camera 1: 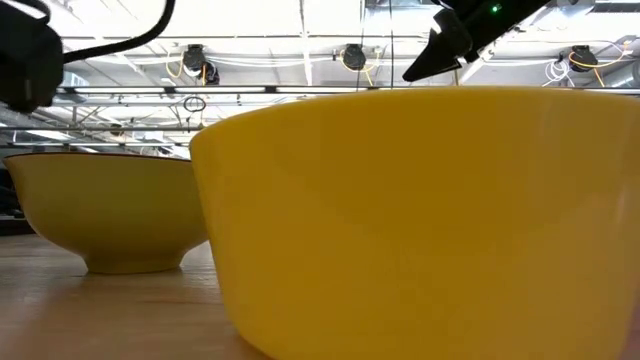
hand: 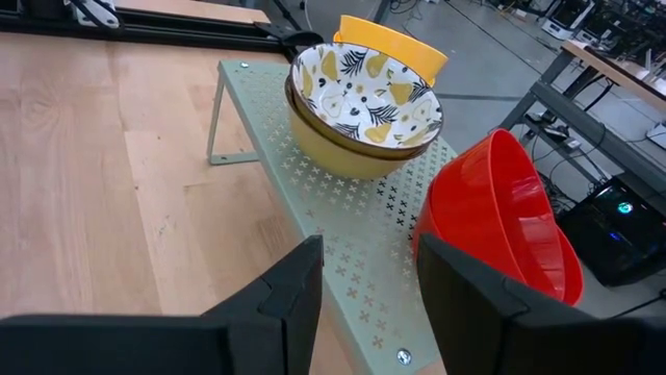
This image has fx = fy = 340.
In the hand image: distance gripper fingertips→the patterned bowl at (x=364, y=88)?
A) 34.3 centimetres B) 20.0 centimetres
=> B)
